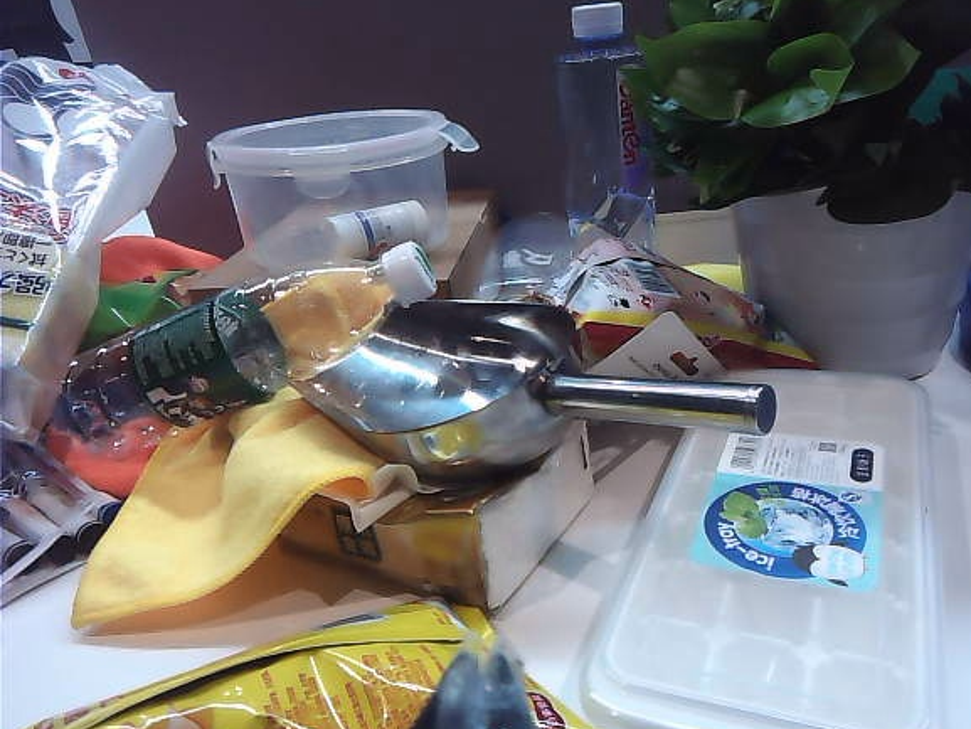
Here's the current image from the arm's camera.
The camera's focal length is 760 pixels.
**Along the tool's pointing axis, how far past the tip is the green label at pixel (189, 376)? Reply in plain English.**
Roughly 28.2 cm.

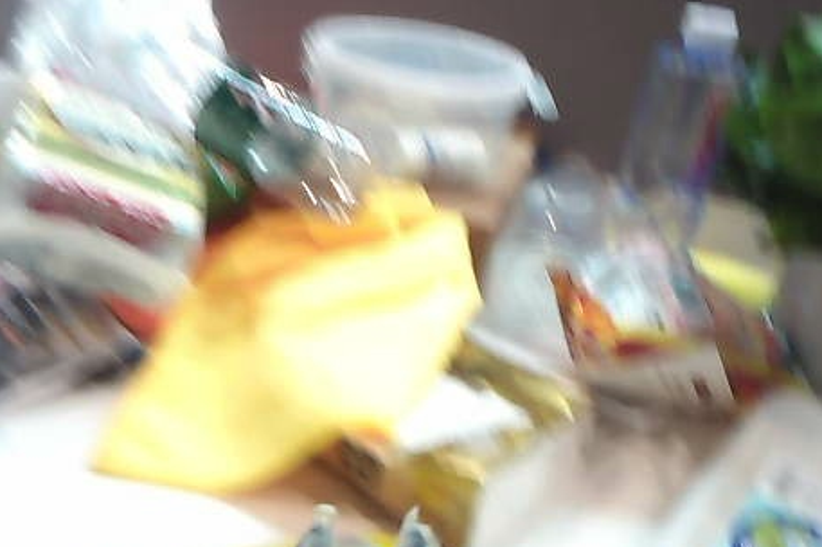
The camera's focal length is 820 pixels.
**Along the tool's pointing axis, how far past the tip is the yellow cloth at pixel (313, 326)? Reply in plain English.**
Roughly 28.7 cm.

